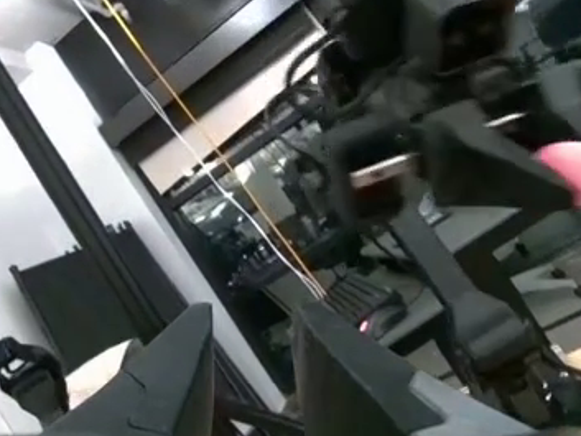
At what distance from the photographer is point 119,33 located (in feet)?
11.519

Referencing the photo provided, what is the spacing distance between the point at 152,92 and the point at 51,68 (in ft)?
2.533

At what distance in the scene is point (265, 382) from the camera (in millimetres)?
3524

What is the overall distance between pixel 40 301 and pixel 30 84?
1.571 meters

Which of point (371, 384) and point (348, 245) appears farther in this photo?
point (348, 245)

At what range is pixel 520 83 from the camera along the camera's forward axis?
322 millimetres

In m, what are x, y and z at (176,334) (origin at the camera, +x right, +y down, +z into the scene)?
(-0.019, 0.019, 0.086)

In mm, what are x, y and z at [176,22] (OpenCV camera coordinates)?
(-747, -1280, 3455)

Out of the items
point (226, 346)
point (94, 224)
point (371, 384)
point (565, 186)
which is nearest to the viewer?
point (371, 384)

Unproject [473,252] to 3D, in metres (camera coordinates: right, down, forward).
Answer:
(0.361, 0.071, 1.143)

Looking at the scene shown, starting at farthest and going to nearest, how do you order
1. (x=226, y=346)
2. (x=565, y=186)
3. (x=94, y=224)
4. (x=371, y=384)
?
1. (x=226, y=346)
2. (x=94, y=224)
3. (x=565, y=186)
4. (x=371, y=384)

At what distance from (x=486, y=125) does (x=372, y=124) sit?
61mm

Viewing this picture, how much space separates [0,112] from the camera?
696 mm

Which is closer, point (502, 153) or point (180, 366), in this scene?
point (180, 366)

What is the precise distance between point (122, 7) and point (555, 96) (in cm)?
365.4

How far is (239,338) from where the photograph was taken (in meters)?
3.547

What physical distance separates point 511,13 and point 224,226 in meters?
3.373

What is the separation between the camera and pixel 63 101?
3.577 metres

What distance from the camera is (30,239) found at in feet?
11.264

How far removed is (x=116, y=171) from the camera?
3573 millimetres

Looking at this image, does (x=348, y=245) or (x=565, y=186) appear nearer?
(x=565, y=186)

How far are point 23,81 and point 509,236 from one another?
11.478 ft

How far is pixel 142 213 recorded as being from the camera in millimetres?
3570
